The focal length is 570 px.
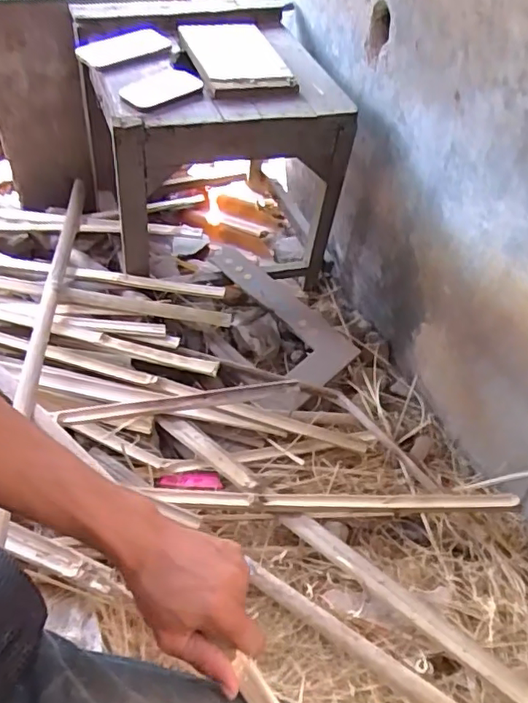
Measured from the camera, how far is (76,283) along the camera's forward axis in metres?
1.124

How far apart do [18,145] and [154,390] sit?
2.711ft

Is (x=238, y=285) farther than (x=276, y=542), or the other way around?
(x=238, y=285)

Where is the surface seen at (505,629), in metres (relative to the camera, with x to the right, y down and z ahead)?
(0.330, 0.381, 0.790)

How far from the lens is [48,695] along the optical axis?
40.4 centimetres

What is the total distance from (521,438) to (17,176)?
1.334 meters

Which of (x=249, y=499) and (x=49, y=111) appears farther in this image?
(x=49, y=111)

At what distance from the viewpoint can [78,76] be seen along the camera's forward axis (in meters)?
1.193

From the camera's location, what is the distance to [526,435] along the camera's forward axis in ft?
2.965

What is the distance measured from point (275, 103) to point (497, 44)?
0.378m

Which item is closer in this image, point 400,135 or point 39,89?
point 400,135

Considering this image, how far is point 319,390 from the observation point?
3.462ft

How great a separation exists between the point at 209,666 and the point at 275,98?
90.7 centimetres

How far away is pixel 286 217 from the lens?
4.824ft

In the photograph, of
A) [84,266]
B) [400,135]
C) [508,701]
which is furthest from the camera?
[84,266]

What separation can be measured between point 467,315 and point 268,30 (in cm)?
78.5

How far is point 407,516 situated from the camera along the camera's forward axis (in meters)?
0.909

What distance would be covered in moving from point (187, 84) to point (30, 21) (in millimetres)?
392

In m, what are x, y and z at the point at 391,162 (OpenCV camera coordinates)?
(0.223, -0.329, 0.989)

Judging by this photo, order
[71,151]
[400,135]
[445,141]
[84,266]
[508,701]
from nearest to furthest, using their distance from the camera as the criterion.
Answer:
[508,701]
[445,141]
[400,135]
[84,266]
[71,151]

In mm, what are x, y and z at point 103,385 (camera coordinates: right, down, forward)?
(-282, 59, 1012)

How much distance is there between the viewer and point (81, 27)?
1.139m

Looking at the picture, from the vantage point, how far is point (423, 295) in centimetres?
101.8
